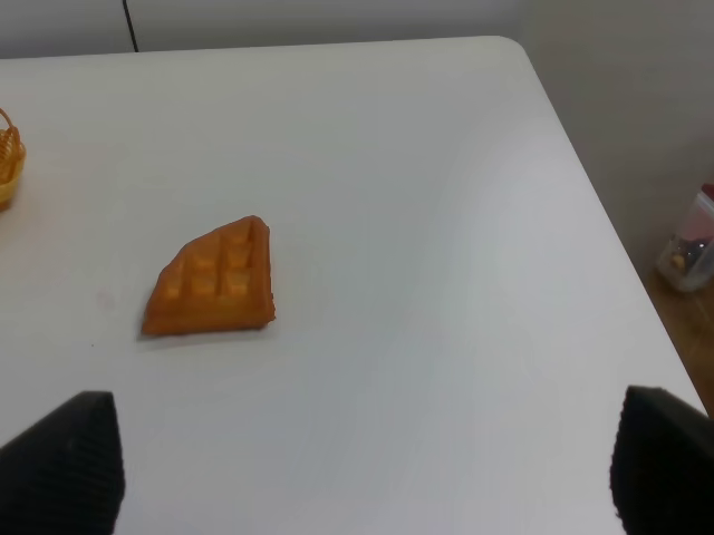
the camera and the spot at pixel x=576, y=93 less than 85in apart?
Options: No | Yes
Yes
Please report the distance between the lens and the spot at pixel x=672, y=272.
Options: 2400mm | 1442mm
1442mm
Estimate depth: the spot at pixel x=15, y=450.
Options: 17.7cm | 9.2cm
9.2cm
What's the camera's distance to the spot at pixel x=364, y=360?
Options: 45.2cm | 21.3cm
45.2cm
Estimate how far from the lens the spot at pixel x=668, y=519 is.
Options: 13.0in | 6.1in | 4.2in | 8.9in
4.2in
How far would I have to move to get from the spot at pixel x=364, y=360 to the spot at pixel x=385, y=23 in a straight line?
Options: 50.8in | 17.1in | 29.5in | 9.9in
17.1in
